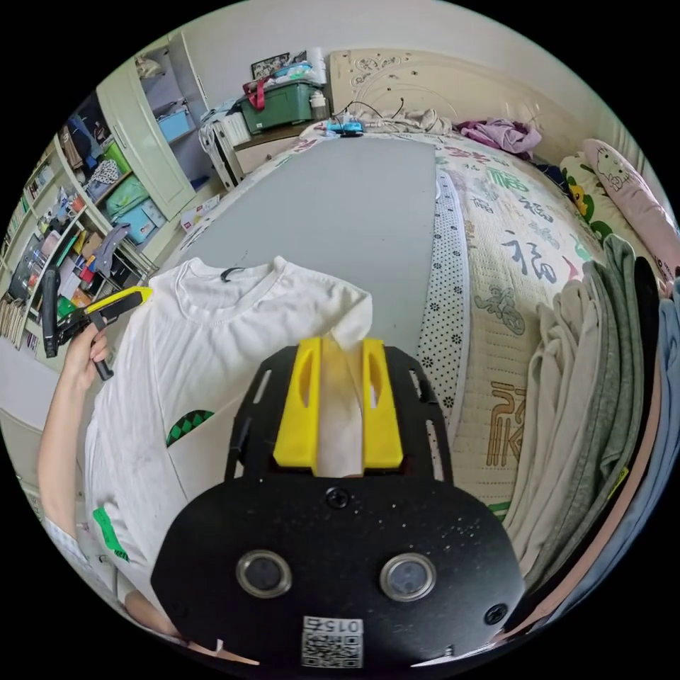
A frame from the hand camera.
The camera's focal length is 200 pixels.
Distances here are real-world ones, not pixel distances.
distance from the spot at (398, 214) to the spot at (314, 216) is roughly 0.163 meters
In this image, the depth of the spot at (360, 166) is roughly 0.455 meters.
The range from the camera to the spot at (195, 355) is 0.246 meters.
